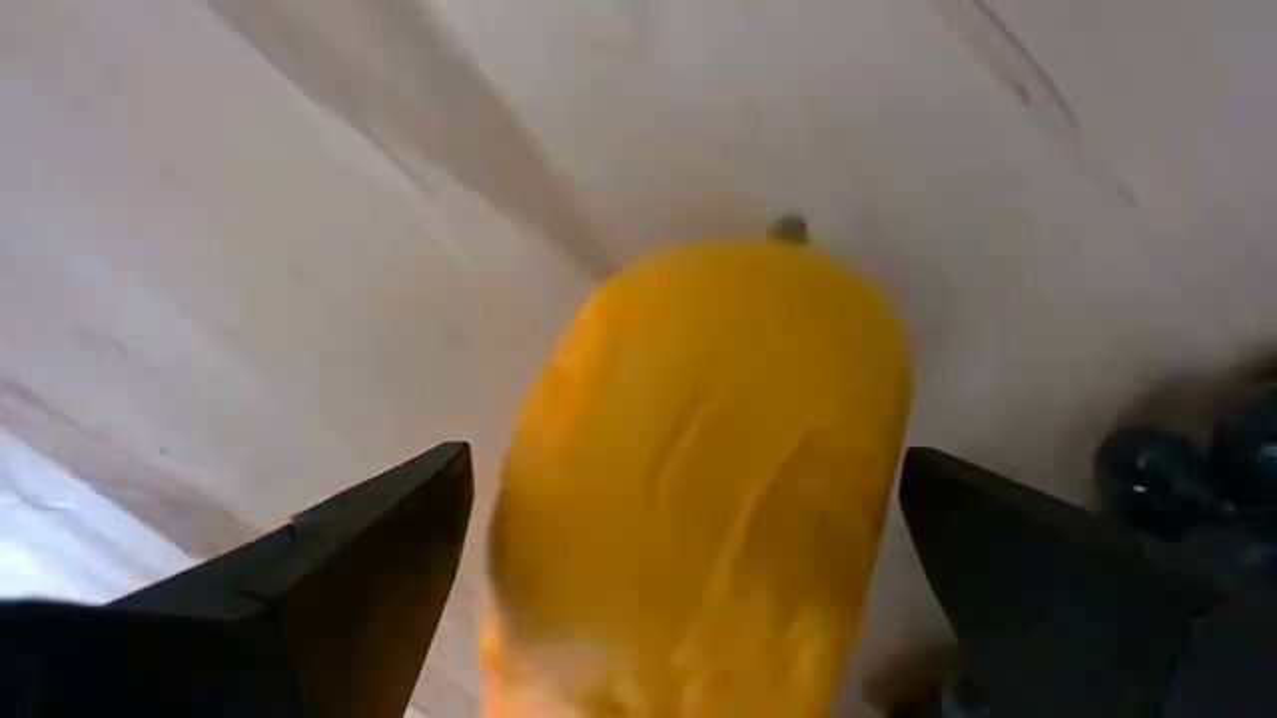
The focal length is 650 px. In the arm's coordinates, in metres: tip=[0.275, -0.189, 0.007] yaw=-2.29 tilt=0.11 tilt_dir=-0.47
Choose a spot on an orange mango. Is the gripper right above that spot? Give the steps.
Orange mango: pixel (699, 469)
Where the gripper would land: (702, 476)
Error right in the picture ~ -0.002 m
Error up in the picture ~ 0.011 m
Picture right, in the arm's axes = (cos(yaw), sin(yaw)) = (cos(-2.29), sin(-2.29)) = (-0.659, -0.752)
Picture up, in the arm's axes = (-sin(yaw), cos(yaw)) = (0.752, -0.659)
Move = error right * picture right + error up * picture up = -0.002 * (-0.659, -0.752) + 0.011 * (0.752, -0.659) = (0.010, -0.006) m
Target = tip + move = (0.275, -0.189) + (0.010, -0.006) = (0.285, -0.195) m
Length of the move = sqrt(0.010**2 + (-0.006)**2) = 0.012 m
Lined up (within 0.02 m)? 0.012 < 0.02, so yes
